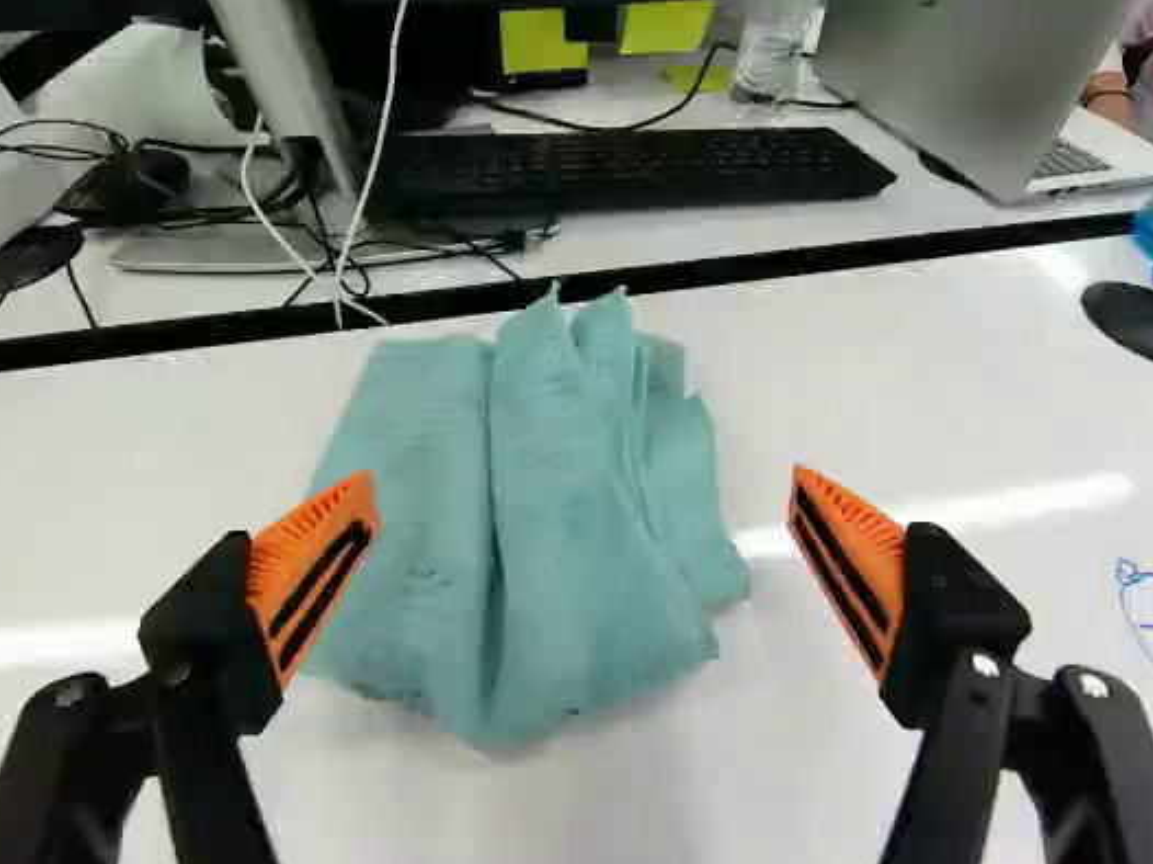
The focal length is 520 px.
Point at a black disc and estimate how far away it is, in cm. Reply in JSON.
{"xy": [1134, 314], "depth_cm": 35.9}
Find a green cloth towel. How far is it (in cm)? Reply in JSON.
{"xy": [553, 560], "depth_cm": 22.2}
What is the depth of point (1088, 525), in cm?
25.8
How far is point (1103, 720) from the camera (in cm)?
9.1
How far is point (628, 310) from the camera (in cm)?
28.2
